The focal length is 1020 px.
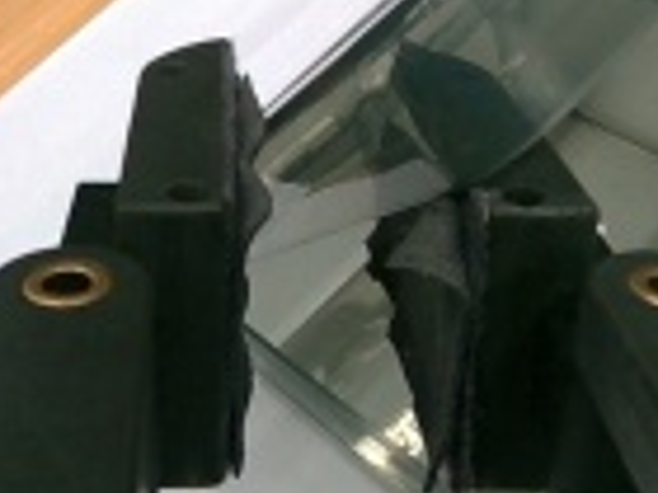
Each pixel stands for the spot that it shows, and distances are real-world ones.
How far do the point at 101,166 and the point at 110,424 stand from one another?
0.210 m

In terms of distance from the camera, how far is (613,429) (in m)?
0.077

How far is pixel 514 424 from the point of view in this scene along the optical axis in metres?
0.094

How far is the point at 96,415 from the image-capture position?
0.063 m

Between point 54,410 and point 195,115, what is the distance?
0.041 m

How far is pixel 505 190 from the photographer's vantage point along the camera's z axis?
0.088 meters

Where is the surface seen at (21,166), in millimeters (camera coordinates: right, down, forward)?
(-84, -22, 271)

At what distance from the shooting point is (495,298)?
87mm

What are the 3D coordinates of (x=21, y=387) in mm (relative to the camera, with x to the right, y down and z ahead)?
(-20, 9, 65)

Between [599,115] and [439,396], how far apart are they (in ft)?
0.496

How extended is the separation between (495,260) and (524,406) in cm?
1.5

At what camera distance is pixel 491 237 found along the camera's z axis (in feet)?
0.280

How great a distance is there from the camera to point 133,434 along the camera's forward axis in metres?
0.063

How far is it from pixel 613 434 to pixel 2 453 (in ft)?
0.142

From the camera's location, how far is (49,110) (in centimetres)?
28.0

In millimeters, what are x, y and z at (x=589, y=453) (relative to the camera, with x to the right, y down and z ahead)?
(21, 17, 86)

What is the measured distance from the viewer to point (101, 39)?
0.953 ft
